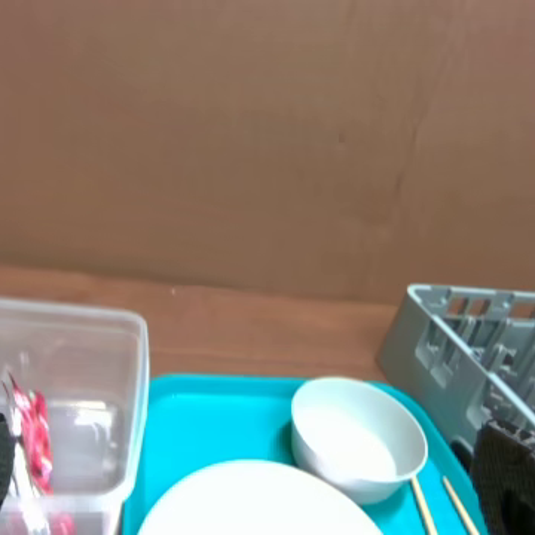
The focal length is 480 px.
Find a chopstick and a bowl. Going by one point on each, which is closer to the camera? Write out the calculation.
Chopstick: at (459, 507), depth ≈ 41.4 cm
Bowl: at (357, 437), depth ≈ 46.1 cm
Depths: 41.4 < 46.1
Closer to the camera: chopstick
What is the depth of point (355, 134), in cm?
61.4
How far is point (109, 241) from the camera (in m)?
0.643
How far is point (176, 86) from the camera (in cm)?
56.3
